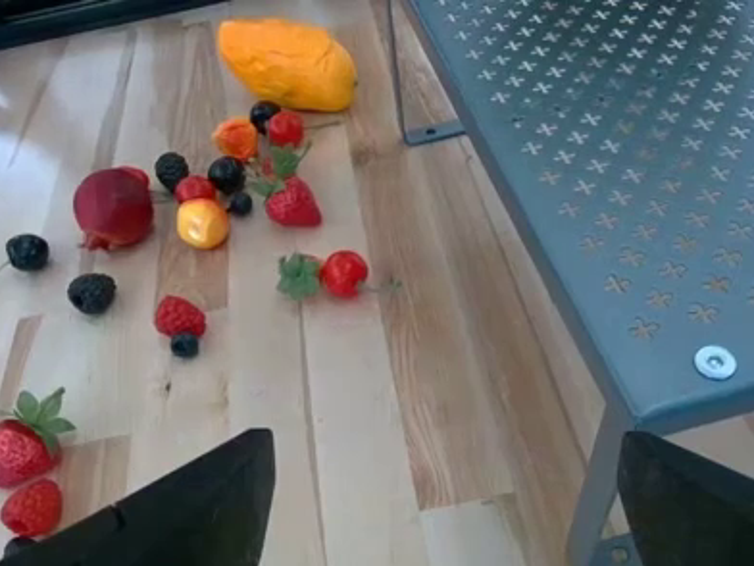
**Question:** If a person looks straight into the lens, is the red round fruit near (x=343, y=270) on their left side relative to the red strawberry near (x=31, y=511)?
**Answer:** yes

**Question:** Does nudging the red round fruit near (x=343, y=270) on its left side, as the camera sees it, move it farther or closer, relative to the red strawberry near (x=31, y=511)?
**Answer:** farther

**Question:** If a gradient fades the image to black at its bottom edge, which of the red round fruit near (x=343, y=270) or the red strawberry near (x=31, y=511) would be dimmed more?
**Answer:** the red strawberry

